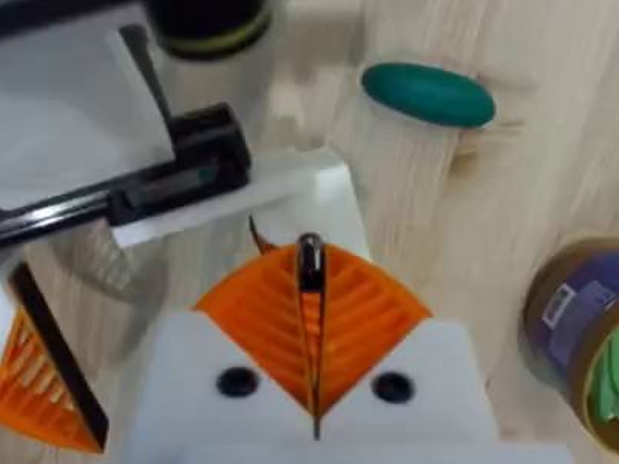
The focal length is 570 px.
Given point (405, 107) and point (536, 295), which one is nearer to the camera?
point (405, 107)

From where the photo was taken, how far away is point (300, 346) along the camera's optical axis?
0.136m

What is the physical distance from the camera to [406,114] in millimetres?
372

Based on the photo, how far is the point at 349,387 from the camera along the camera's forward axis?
12.3 centimetres

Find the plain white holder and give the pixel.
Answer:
(332, 188)

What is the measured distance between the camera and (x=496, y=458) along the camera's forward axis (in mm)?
97

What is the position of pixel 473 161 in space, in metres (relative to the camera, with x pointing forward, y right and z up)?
(0.408, 0.117, 0.051)

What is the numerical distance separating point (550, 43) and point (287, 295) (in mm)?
325

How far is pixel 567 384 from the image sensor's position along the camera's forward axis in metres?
0.388

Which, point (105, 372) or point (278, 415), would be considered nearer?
point (278, 415)

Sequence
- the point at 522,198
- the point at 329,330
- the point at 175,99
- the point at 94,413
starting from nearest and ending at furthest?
the point at 329,330 < the point at 94,413 < the point at 175,99 < the point at 522,198

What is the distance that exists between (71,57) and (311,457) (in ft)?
0.286

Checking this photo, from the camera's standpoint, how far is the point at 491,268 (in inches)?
17.31

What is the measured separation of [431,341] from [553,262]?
35.2 centimetres

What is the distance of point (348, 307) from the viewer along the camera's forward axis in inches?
5.84

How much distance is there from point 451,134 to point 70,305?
295mm

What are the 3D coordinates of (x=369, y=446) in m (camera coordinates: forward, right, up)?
(0.102, 0.011, -0.039)

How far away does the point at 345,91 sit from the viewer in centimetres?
37.7
